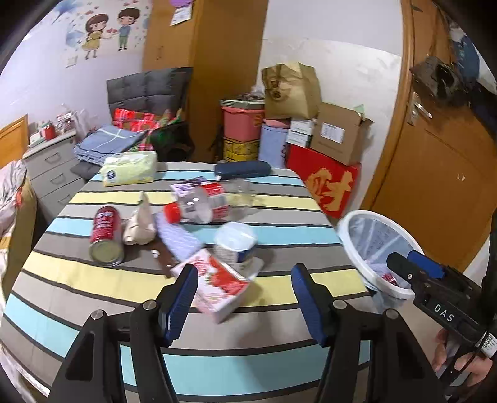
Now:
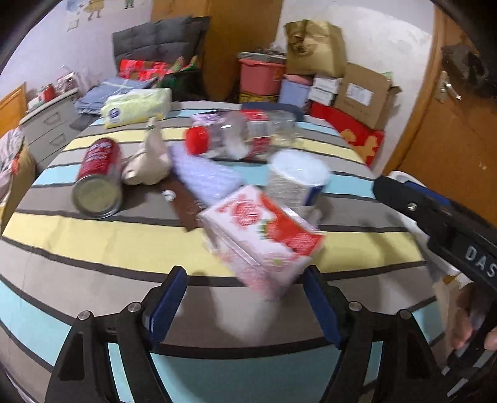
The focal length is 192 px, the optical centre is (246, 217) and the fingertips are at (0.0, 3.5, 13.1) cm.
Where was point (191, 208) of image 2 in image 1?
[170, 263]
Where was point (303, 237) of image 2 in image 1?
[234, 283]
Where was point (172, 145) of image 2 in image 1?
[156, 214]
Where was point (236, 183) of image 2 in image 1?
[197, 247]
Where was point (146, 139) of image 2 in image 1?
[137, 213]
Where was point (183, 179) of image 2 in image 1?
[164, 242]
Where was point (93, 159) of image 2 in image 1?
[101, 226]
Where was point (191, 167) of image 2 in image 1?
[168, 234]
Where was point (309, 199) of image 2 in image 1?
[239, 259]
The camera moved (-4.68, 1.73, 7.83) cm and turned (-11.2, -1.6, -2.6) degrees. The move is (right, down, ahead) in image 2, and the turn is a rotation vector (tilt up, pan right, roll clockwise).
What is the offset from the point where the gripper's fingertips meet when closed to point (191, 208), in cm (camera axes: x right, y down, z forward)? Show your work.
Match in image 1: (170, 263)
Lens distortion: too large to triangulate
Depth ≈ 15.7 cm
Right of the camera = (x − centre x) × depth / focal length = (191 − 246) × 15.7 / 192 = -4.5 cm
Down from the camera = (y − centre y) × depth / focal length = (208 − 217) × 15.7 / 192 = -0.7 cm
From the fingertips = (right, down, depth) − fingertips = (-4.5, -0.7, 15.7) − (0.0, 3.5, 13.1) = (-4.5, -4.2, 2.6) cm
Between the fingers? no
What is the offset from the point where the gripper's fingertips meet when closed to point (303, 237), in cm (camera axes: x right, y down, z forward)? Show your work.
Match in image 1: (234, 283)
Lens distortion: small
Corrected for the turn = (234, 283) rotated by (11.2, 1.6, 2.6) degrees = (238, 243)
Shift in x = 238 − 303 = -65 px
Pixels from centre = 238 − 246 = -8 px
Depth = (focal length × move right − pixels from centre × move ahead) / shift = (192 × (-4.68) − (-8) × 7.83) / (-65) = (-898.56 − (-62.64)) / (-65) = -835.92 / (-65) = 12.9 cm
Right of the camera ≈ 4.0 cm
Down from the camera ≈ 1.5 cm
From the fingertips = (right, down, depth) − fingertips = (4.0, 1.5, 12.9) − (0.0, 3.5, 13.1) = (4.0, -2.0, -0.2) cm
Between the fingers? no
